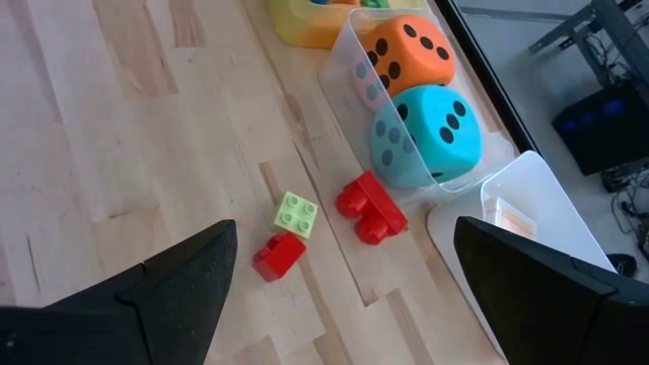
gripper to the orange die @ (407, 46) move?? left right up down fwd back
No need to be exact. Right: 7 centimetres; up: 7 centimetres; forward: 25 centimetres.
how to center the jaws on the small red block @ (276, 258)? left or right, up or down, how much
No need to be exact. Left: 5 centimetres; down: 8 centimetres.
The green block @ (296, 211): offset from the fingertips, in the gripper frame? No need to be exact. Left: 3 centimetres; down: 7 centimetres; forward: 15 centimetres.
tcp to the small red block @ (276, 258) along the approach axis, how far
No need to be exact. Approx. 11 centimetres.
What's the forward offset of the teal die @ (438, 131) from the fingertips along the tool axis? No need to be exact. Approx. 20 centimetres.
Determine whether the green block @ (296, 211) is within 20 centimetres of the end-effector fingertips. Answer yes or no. Yes.
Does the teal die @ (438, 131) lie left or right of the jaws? Right.
